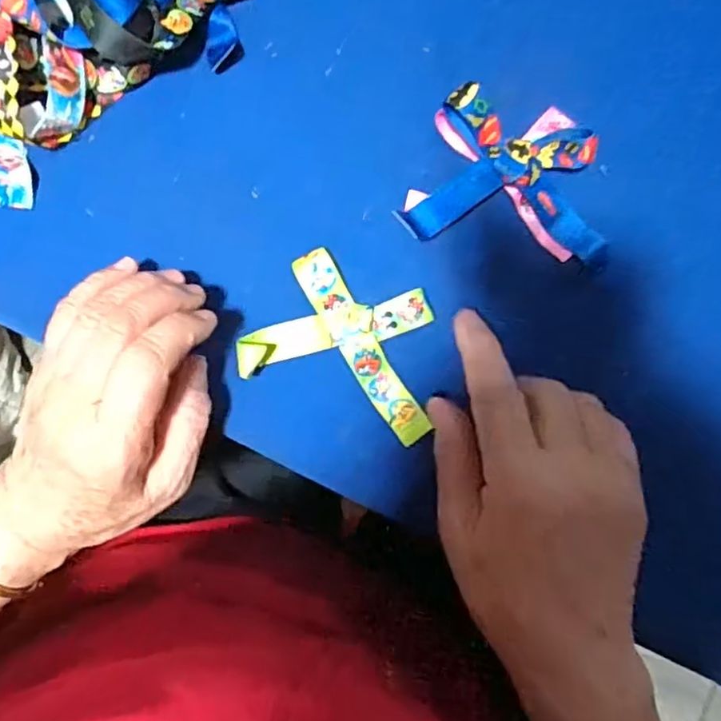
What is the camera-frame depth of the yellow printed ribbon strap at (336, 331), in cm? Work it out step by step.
Edge pixels: (236, 343), (431, 426)
Real span across the line of sight ≈ 11.9 cm
Apparent span = sqrt((431 - 236)^2 + (426 - 343)^2) = 212 px
Focal length ≈ 610 px
Distance = focal length * real span / apparent span = 610 * 11.9 / 212 = 34.2 cm
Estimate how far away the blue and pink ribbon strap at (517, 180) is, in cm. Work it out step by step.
Edge pixels: (400, 221), (583, 221)
Real span across the line of sight ≈ 10.5 cm
Apparent span = 583 - 400 = 183 px
Distance = focal length * real span / apparent span = 610 * 10.5 / 183 = 35.0 cm
